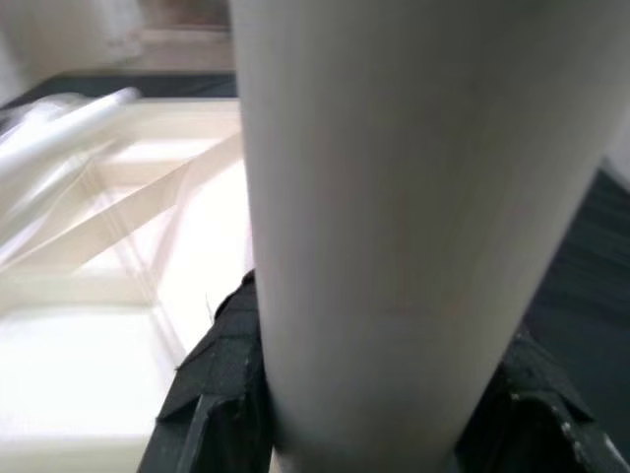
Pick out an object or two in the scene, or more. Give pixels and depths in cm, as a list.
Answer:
- leg [394, 197]: 4.5 cm

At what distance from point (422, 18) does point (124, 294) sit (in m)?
0.30

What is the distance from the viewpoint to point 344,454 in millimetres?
61

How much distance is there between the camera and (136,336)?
0.26 m

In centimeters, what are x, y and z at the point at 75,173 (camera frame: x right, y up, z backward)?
(-24.2, 5.9, -39.9)

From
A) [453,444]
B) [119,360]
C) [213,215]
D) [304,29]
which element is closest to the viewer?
[304,29]

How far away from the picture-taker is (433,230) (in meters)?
0.05

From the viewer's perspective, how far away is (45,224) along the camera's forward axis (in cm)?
35.4

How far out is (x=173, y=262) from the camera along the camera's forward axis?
1.050 ft

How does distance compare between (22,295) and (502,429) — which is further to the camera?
(22,295)

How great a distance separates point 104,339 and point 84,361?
1.7 centimetres

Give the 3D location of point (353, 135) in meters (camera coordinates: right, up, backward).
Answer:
(0.004, 0.011, -0.044)

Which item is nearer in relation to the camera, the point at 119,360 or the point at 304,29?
the point at 304,29

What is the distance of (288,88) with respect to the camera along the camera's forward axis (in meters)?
0.04

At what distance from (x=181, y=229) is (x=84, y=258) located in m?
0.08

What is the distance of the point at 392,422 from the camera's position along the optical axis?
57 mm

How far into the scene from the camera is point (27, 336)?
0.27 metres

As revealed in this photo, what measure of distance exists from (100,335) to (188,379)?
24.1cm
